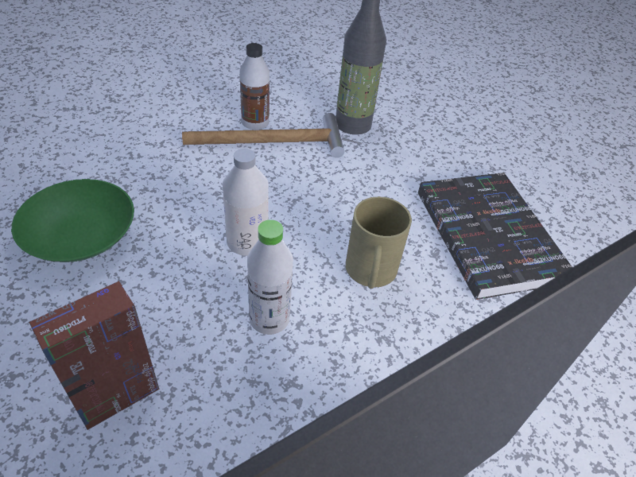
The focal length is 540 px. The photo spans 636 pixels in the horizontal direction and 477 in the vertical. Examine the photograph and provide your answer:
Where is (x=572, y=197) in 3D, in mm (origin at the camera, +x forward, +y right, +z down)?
(1005, 470, -76)

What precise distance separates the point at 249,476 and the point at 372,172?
847 millimetres

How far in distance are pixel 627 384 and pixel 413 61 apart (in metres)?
0.862

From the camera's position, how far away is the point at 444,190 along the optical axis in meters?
0.953

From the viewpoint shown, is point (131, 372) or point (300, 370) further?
point (300, 370)

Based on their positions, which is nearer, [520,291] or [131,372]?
[131,372]

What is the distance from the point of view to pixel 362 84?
100.6 centimetres

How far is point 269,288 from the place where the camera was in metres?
0.681

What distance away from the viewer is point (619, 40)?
4.797ft

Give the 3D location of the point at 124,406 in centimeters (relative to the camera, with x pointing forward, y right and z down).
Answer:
(66.5, -23.7, 20.6)

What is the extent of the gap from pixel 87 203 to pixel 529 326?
784 millimetres

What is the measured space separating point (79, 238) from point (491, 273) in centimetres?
63.9

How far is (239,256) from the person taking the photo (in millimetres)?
850

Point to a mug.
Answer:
[376,246]

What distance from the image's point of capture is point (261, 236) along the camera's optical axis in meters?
0.637

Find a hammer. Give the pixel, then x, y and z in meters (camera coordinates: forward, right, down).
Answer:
(273,136), at (1.032, -0.085, -0.194)

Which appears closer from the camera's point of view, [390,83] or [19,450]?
[19,450]

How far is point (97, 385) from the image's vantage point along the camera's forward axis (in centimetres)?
60.5

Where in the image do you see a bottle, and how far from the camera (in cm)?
[244, 202], 76.8 cm

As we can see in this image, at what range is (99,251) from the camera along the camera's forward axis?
78.5 centimetres
